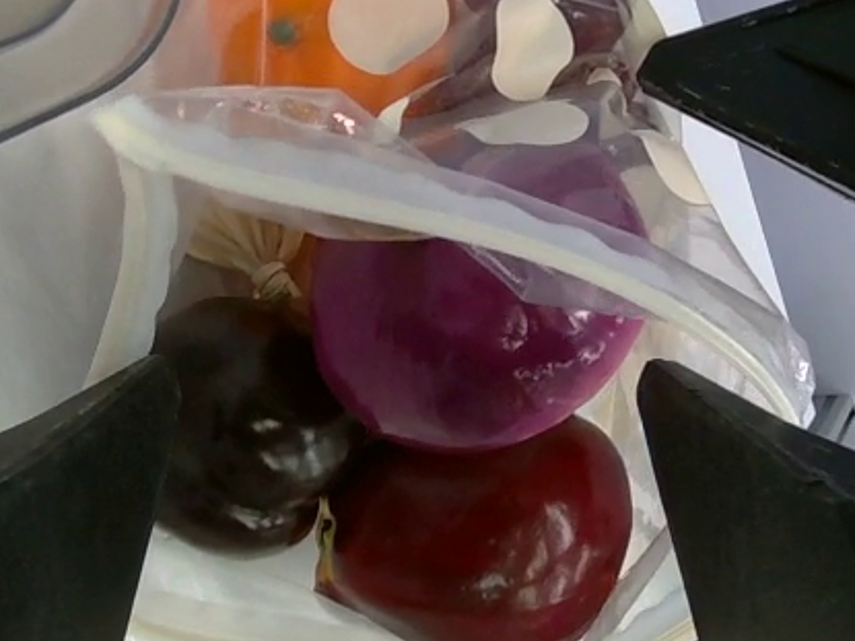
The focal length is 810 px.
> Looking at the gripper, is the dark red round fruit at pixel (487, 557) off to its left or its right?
Going by the photo, right.
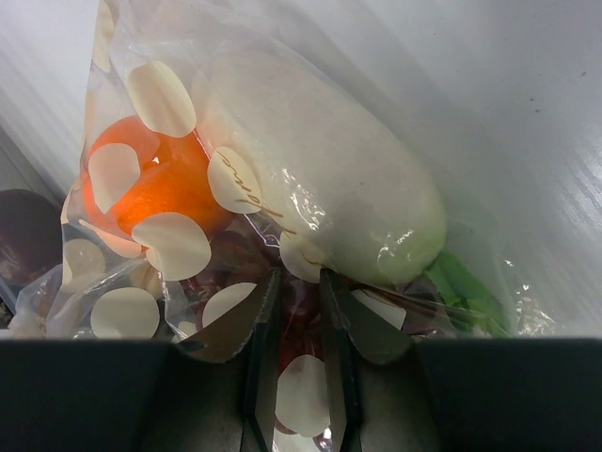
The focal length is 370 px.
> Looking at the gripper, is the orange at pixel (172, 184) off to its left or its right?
Going by the photo, left.
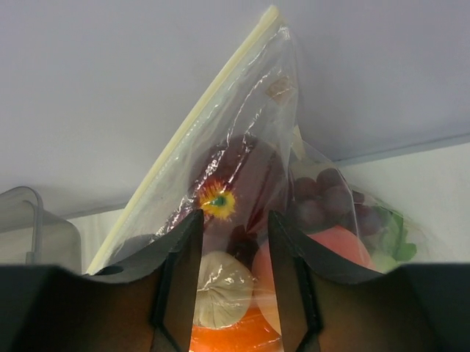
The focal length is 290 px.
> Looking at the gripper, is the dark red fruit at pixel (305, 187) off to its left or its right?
Going by the photo, right.
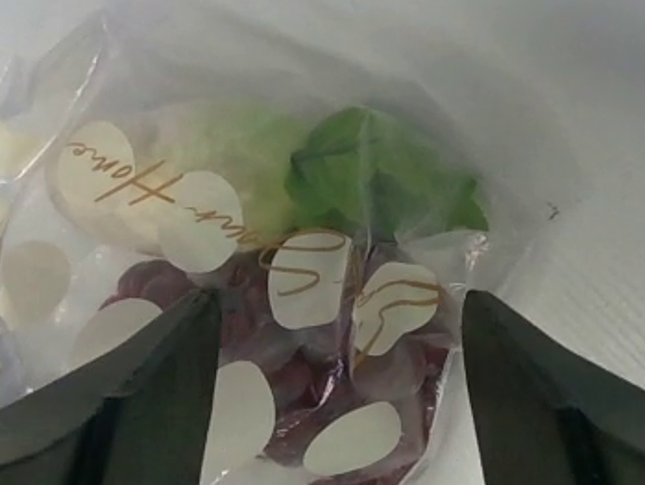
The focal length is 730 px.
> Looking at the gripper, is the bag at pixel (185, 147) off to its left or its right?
Going by the photo, left.
